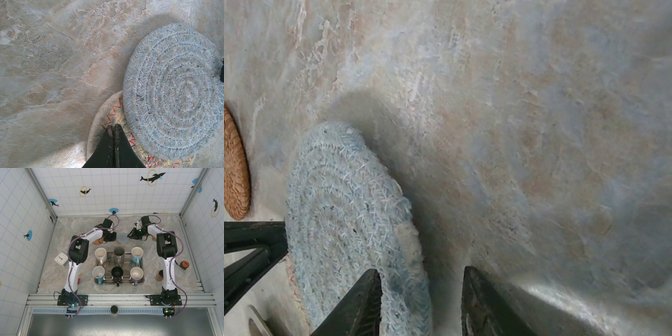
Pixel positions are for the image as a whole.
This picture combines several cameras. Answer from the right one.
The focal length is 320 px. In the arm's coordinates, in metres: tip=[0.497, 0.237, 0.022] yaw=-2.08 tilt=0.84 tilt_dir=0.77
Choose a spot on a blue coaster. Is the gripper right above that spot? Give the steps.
Blue coaster: pixel (351, 233)
Going straight down, the gripper lands at: (421, 284)
Error right in the picture: about -0.034 m
Error up in the picture: about 0.006 m
Picture right, in the arm's axes = (cos(yaw), sin(yaw)) = (cos(-2.08), sin(-2.08)) = (-0.487, -0.873)
Picture up, in the arm's axes = (-sin(yaw), cos(yaw)) = (0.873, -0.487)
Move = error right * picture right + error up * picture up = -0.034 * (-0.487, -0.873) + 0.006 * (0.873, -0.487) = (0.022, 0.027) m
Target = tip + move = (0.497, 0.237) + (0.022, 0.027) = (0.519, 0.264) m
Length of the move = sqrt(0.022^2 + 0.027^2) = 0.035 m
Lined up (within 0.02 m)? 0.035 >= 0.02, so no
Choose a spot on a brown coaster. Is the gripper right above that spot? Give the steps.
Brown coaster: pixel (226, 160)
Going straight down, the gripper lands at: (421, 284)
Error right in the picture: about -0.250 m
Error up in the picture: about 0.001 m
Picture right, in the arm's axes = (cos(yaw), sin(yaw)) = (cos(-2.08), sin(-2.08)) = (-0.487, -0.873)
Picture up, in the arm's axes = (-sin(yaw), cos(yaw)) = (0.873, -0.487)
Move = error right * picture right + error up * picture up = -0.250 * (-0.487, -0.873) + 0.001 * (0.873, -0.487) = (0.123, 0.218) m
Target = tip + move = (0.497, 0.237) + (0.123, 0.218) = (0.620, 0.455) m
Length of the move = sqrt(0.123^2 + 0.218^2) = 0.250 m
Lined up (within 0.02 m)? 0.250 >= 0.02, so no
